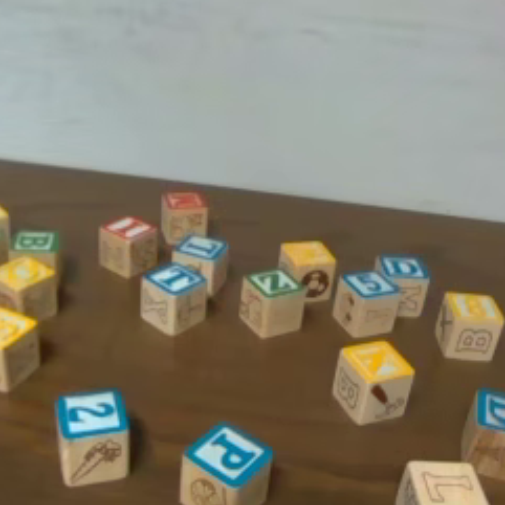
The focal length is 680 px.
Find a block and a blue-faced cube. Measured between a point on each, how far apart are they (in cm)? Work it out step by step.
Block: pixel (229, 459), depth ≈ 29.3 cm
Blue-faced cube: pixel (503, 428), depth ≈ 32.5 cm
Difference across the image ≈ 13.2 cm
Depth difference = 32.5 - 29.3 = 3.2 cm
Straight-line distance = sqrt(difference across the image^2 + depth difference^2) = sqrt(13.2^2 + 3.2^2) = 13.6 cm
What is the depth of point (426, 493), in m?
0.286
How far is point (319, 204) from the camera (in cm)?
60.8
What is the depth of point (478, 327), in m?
0.412
